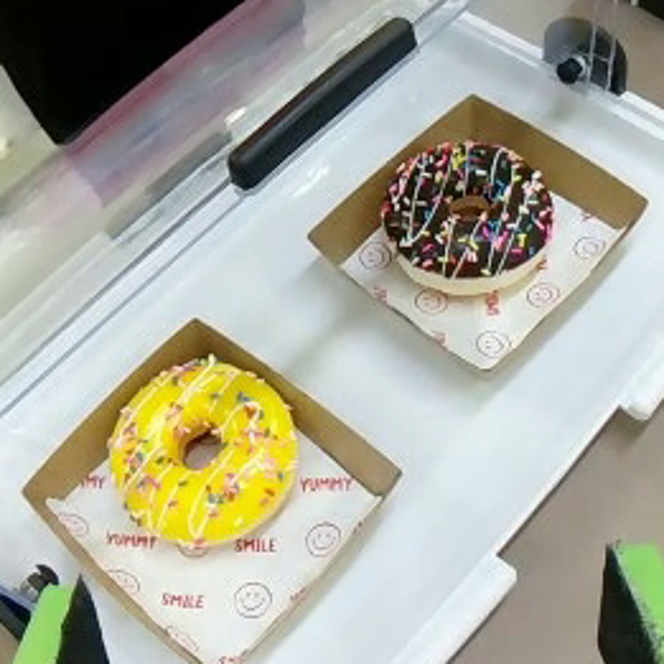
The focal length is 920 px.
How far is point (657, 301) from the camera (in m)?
0.48
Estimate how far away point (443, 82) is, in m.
0.59
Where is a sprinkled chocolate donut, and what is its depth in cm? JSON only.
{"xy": [464, 207], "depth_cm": 48.7}
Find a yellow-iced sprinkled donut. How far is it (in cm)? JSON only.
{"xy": [214, 504], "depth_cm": 42.2}
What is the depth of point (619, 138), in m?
0.54
